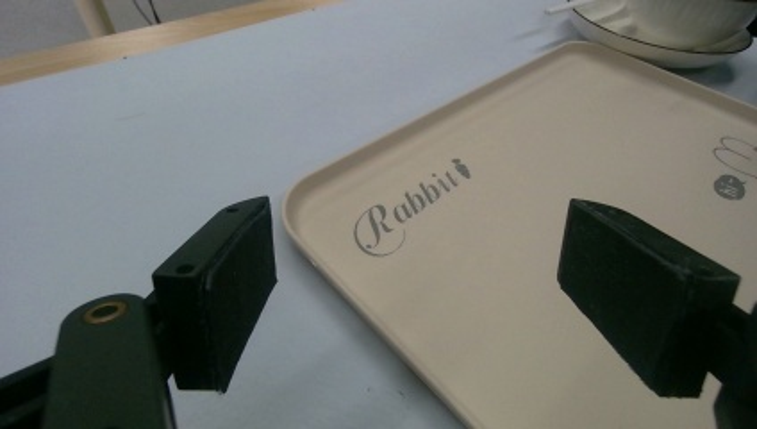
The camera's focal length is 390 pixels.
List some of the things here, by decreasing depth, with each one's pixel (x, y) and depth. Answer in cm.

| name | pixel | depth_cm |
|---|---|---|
| white saucer | [607, 22] | 42.8 |
| beige tray | [443, 231] | 22.7 |

